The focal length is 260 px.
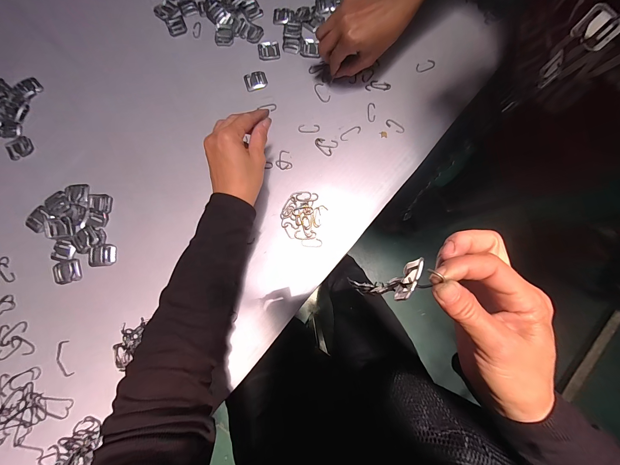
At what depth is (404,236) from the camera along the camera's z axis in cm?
108.3

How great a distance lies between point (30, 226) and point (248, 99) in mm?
368

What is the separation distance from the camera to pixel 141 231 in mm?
381

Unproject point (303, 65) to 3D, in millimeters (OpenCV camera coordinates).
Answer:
(-11, -274, 428)

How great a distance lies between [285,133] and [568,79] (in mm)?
386

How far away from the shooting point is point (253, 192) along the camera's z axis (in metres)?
0.290

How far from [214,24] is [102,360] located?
0.538 m

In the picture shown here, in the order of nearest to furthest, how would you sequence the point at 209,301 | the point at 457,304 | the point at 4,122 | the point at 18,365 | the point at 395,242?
the point at 457,304
the point at 209,301
the point at 18,365
the point at 4,122
the point at 395,242

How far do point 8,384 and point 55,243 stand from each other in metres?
0.187

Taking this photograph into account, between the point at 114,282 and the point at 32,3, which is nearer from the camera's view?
the point at 114,282

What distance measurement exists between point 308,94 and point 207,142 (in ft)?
0.713

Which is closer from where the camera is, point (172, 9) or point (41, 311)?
point (41, 311)

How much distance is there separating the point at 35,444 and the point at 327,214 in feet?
1.558

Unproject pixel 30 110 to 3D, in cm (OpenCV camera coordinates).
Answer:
(-43.9, -19.2, 41.0)

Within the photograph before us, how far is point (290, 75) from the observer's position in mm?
426

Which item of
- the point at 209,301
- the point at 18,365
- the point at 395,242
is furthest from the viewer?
the point at 395,242

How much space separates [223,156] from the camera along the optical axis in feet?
0.894

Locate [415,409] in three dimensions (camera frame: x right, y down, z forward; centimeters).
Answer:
(11.5, 19.3, 28.4)

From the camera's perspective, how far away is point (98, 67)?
416 millimetres

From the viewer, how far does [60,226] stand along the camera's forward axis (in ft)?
1.222

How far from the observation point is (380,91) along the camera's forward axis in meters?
0.419

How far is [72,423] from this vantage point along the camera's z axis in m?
0.332

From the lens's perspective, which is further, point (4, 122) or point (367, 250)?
point (367, 250)
